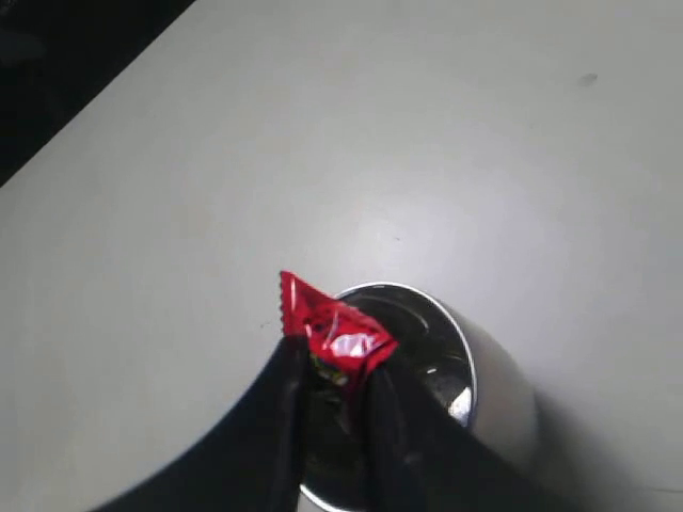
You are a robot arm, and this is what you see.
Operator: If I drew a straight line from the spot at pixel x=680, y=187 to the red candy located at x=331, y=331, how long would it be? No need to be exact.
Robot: 17 centimetres
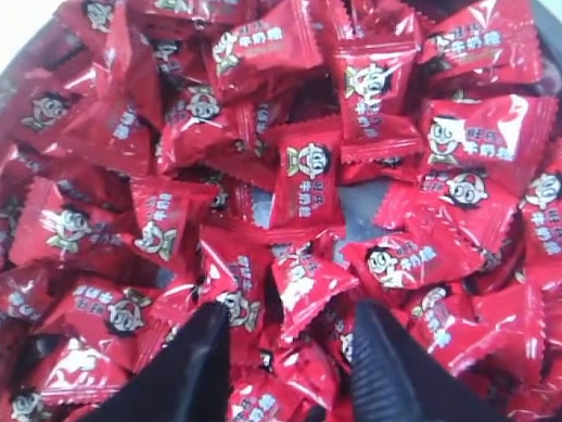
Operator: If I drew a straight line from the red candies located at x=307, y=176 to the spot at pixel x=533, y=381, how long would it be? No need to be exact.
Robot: 9 centimetres
